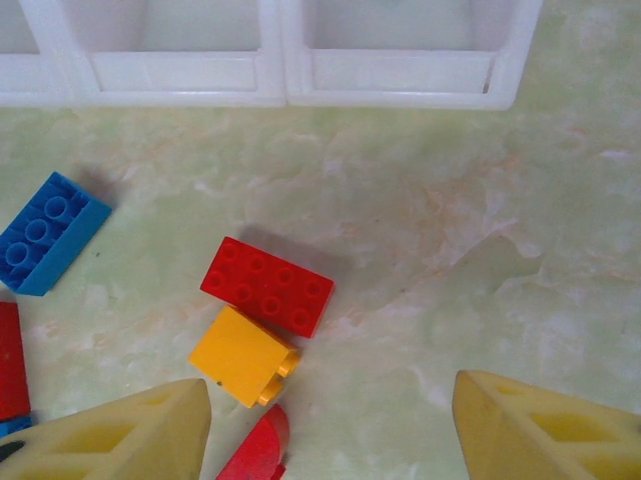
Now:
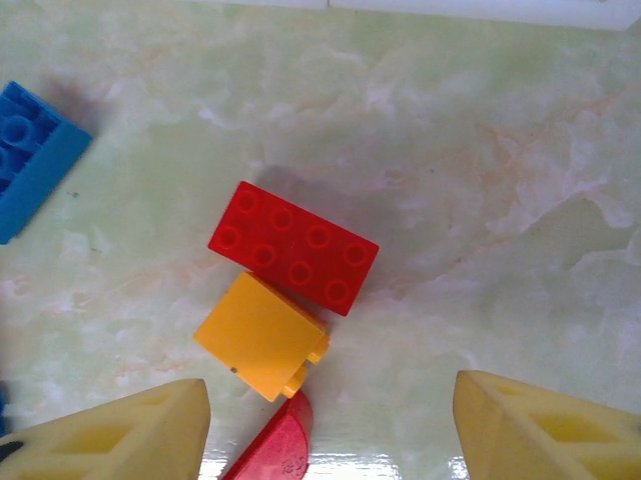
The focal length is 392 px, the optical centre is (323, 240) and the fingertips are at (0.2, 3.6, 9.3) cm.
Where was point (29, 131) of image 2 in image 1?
[65, 207]
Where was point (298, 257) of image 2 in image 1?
[270, 293]
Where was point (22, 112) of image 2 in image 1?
[61, 194]
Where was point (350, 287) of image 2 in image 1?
[310, 314]
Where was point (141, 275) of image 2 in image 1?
[148, 316]
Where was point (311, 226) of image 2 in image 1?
[278, 268]
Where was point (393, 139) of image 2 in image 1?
[345, 198]
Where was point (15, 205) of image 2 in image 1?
[51, 265]
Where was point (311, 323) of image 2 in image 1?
[280, 343]
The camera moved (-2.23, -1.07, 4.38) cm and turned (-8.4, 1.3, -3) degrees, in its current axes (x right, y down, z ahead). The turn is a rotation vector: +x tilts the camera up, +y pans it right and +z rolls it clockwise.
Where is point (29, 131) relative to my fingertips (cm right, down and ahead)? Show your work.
Same point in image 1: (65, 207)
Lens distortion: small
With the camera's turn undone = (65, 207) rotated by (8.4, -1.3, 3) degrees = (49, 133)
Parallax in x = 49 - 29 = 20 px
Pixels from centre = 49 - 323 = -274 px
Depth = (focal length * move right - pixels from centre * move ahead) / parallax = (392 * (-2.23) - (-274) * 4.38) / 20 = (-874.16 - (-1200.12)) / 20 = 325.96 / 20 = 16.3 cm
Right of the camera ≈ -12.4 cm
Down from the camera ≈ -4.6 cm
Offset = (right, down, depth) - fingertips = (-12.4, -4.6, 16.3) - (0.2, 3.6, 9.3) = (-12.6, -8.2, 7.0) cm
Between the fingers? no
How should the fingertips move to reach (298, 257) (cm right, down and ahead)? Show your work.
Same point in image 1: (270, 293)
Lens distortion: small
With the camera's turn undone = (270, 293) rotated by (8.4, -1.3, 3) degrees = (260, 232)
Parallax in x = 260 - 298 = -38 px
Pixels from centre = 260 - 323 = -63 px
Depth = (focal length * move right - pixels from centre * move ahead) / parallax = (392 * (-2.23) - (-63) * 4.38) / (-38) = (-874.16 - (-275.94)) / (-38) = -598.22 / (-38) = 15.7 cm
Right of the camera = (x - centre x) * depth / focal length = (298 - 323) * 15.7 / 392 = -1.0 cm
Down from the camera = (y - centre y) * depth / focal length = (257 - 240) * 15.7 / 392 = 0.7 cm
Offset = (right, down, depth) - fingertips = (-1.0, 0.7, 15.7) - (0.2, 3.6, 9.3) = (-1.2, -2.9, 6.4) cm
Between the fingers? no
